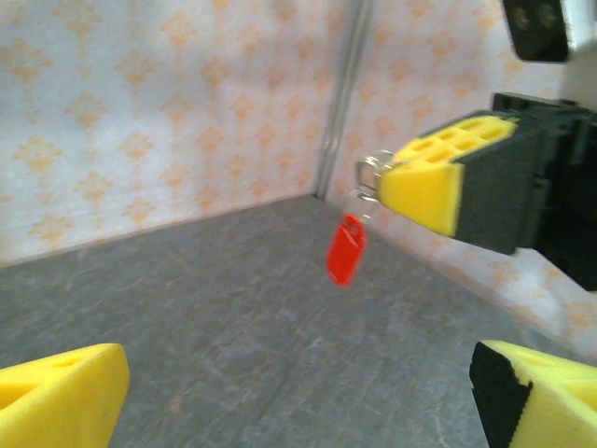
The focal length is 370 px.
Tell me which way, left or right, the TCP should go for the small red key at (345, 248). right
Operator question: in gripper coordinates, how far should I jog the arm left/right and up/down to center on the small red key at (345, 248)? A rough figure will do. 25 millimetres right, 26 millimetres down
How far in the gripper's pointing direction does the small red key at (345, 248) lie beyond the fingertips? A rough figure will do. 104 millimetres
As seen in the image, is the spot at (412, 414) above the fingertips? no
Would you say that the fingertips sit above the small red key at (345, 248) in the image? no
